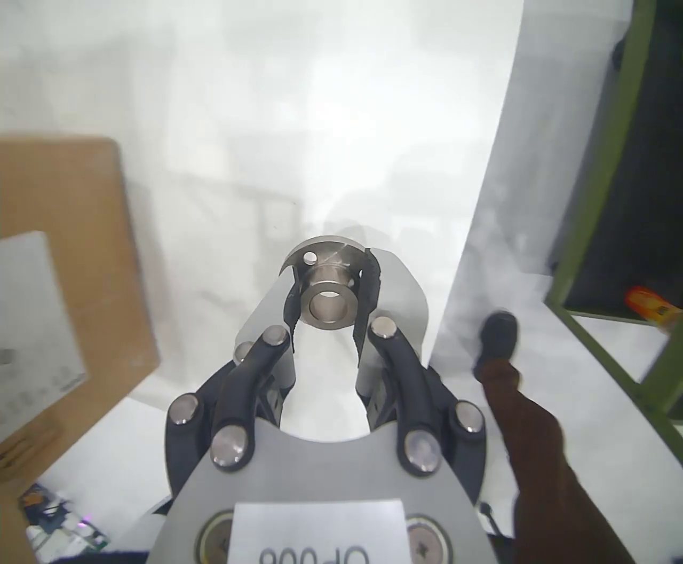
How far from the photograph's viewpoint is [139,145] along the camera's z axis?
0.181 m

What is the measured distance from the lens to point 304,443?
0.059 meters

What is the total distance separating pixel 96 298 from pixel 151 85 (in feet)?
0.532

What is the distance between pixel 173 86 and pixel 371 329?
0.193m

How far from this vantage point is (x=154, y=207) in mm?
199

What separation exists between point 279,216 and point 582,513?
0.654 m

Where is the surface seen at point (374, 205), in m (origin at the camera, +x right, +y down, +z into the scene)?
(0.027, -0.041, 0.155)

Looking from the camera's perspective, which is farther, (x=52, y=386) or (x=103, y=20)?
(x=52, y=386)

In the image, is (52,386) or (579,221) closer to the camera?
(52,386)

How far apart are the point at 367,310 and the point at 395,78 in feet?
0.394

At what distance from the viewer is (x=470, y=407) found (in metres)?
0.067

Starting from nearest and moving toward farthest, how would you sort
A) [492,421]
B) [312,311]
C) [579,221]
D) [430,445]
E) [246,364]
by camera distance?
1. [430,445]
2. [246,364]
3. [312,311]
4. [579,221]
5. [492,421]

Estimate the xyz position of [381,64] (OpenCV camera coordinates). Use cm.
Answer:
(2.7, -10.7, 12.6)

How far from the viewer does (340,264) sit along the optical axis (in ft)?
0.418

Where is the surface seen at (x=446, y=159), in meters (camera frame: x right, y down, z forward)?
(0.063, -0.061, 0.136)

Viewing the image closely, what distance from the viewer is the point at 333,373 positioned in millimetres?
219

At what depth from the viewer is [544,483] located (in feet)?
1.390

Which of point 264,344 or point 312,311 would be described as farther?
point 312,311

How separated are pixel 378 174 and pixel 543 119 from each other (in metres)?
0.710

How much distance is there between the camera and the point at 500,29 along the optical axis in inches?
4.24

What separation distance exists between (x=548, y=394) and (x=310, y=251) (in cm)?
111.2

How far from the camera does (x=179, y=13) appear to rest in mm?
139

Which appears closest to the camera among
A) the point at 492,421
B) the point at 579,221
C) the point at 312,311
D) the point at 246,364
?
the point at 246,364
